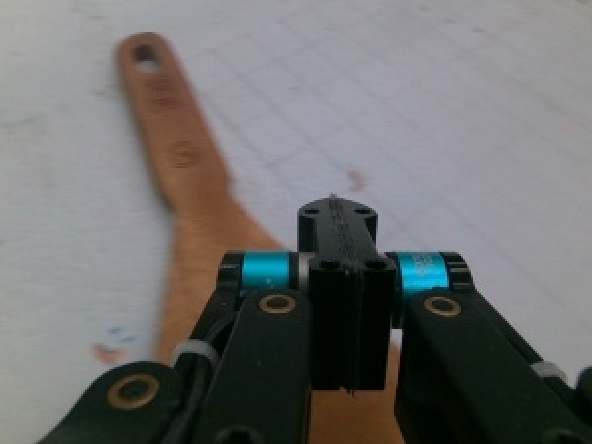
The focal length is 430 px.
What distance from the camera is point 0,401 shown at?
107 mm

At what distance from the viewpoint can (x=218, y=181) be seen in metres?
0.150

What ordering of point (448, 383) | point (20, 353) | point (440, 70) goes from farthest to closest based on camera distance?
1. point (440, 70)
2. point (20, 353)
3. point (448, 383)

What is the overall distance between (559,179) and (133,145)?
161 millimetres

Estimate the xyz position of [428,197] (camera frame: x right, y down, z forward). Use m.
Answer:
(0.047, -0.009, 0.154)

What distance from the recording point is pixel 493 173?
0.534 feet

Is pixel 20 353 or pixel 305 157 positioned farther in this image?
pixel 305 157

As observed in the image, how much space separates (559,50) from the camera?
8.27 inches

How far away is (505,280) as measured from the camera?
13.7 cm

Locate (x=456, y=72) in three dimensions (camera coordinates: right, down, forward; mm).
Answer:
(73, -69, 196)

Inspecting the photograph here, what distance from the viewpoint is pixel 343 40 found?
0.670ft

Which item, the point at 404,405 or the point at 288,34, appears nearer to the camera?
the point at 404,405

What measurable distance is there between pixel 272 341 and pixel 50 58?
18.4cm

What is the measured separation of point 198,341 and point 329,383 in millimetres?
25

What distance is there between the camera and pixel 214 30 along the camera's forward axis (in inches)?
7.96

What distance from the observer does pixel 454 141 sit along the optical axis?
0.560 feet

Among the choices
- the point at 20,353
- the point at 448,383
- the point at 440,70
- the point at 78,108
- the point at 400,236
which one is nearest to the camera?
the point at 448,383

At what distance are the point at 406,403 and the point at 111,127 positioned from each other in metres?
0.145

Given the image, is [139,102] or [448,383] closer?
[448,383]

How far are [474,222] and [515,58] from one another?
10.5 centimetres

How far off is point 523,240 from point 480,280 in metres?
0.024

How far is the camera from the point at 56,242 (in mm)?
134

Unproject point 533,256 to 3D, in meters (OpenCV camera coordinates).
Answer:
(0.079, 0.011, 0.143)
